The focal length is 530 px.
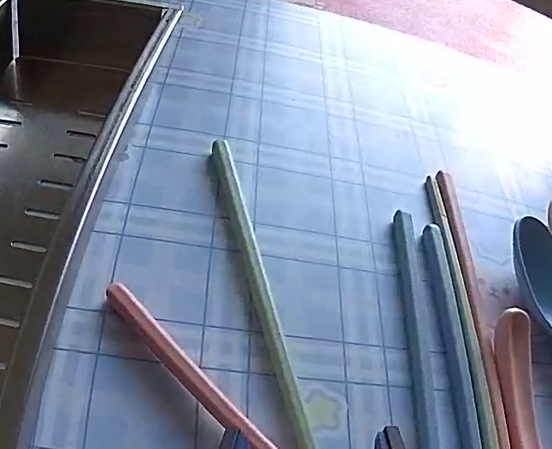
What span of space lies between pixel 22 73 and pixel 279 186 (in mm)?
147

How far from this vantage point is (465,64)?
36.7 cm

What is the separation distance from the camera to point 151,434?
14.9 cm

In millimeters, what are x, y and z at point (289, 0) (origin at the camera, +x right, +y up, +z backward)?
(8, 165, -362)

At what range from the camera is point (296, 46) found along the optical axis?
1.037ft

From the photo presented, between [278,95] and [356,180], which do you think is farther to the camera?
[278,95]

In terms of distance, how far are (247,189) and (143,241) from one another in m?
0.052

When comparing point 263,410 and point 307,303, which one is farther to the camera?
point 307,303

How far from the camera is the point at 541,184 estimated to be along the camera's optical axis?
29.2cm

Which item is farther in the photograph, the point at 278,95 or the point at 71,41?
the point at 278,95

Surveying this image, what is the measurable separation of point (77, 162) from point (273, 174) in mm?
86

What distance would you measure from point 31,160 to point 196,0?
0.179 m

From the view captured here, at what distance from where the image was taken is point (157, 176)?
218mm

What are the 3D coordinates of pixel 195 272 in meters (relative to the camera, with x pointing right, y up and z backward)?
(-0.030, -0.017, -0.191)

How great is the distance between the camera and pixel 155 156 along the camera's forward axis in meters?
0.225

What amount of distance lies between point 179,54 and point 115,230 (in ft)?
0.426

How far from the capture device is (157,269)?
0.617ft

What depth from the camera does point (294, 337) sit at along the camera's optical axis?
18.3 centimetres

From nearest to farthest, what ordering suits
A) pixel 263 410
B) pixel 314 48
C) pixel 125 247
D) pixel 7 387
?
pixel 7 387
pixel 263 410
pixel 125 247
pixel 314 48

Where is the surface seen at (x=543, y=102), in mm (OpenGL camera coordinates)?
(208, 103, -372)

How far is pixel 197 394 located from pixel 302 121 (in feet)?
0.514

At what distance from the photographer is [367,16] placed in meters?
0.375

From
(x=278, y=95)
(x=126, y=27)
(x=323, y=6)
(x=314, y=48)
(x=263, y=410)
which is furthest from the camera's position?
(x=323, y=6)
